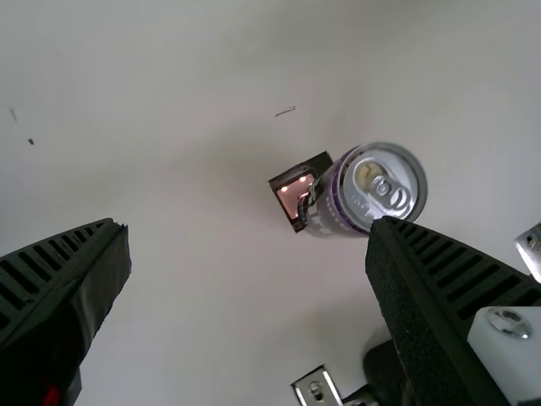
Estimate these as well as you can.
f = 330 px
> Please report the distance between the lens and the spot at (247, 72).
I'd estimate 0.351 metres.
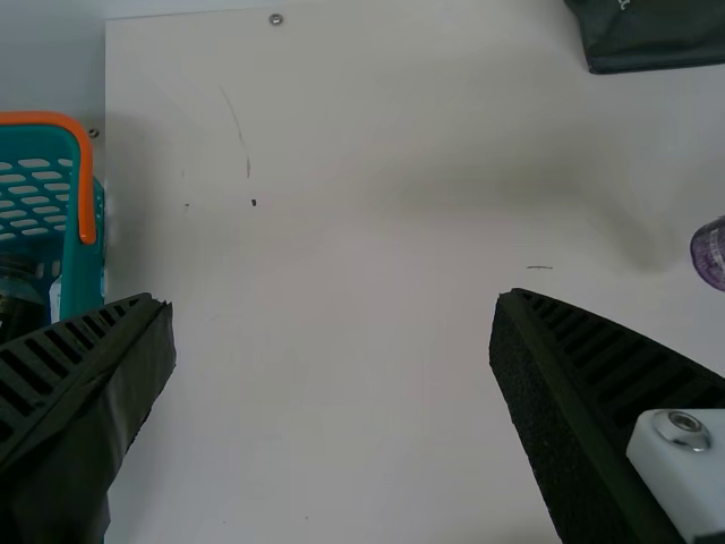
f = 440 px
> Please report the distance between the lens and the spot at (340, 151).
I'd estimate 0.411 metres.
